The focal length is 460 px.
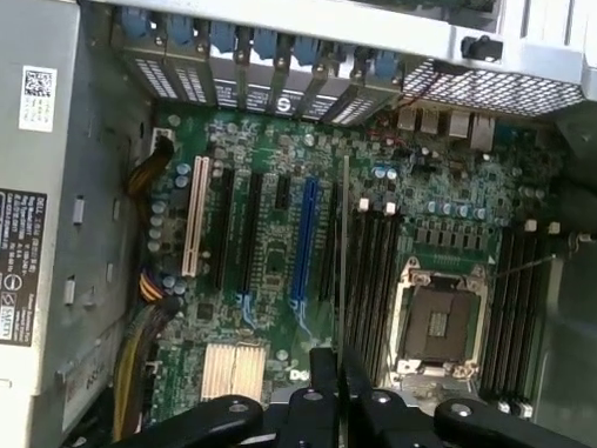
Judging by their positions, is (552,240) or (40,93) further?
(552,240)

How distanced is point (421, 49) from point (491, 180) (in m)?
0.199

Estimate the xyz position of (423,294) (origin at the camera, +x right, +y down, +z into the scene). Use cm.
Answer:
(10.0, 5.6, 36.8)

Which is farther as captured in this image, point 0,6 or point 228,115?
point 228,115

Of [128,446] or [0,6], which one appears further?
[0,6]

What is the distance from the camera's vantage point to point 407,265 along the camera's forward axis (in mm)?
366

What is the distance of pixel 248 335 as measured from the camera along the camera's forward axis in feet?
1.150

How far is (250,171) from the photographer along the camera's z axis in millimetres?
349

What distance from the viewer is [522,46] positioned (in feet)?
0.695

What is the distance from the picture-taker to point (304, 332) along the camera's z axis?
14.04 inches

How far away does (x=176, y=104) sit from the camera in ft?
1.123

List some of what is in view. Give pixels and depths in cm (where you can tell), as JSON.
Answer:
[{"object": "CPU socket", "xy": [436, 320], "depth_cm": 37.1}, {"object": "ram", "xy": [343, 240]}]

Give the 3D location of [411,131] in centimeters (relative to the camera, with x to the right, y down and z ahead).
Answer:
(8.7, -7.2, 35.9)

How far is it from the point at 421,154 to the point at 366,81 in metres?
0.132

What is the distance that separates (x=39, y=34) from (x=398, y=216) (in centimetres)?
25.7

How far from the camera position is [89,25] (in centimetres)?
20.1

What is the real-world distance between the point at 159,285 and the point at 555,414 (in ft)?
1.065

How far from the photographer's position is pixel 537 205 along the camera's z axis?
14.87 inches
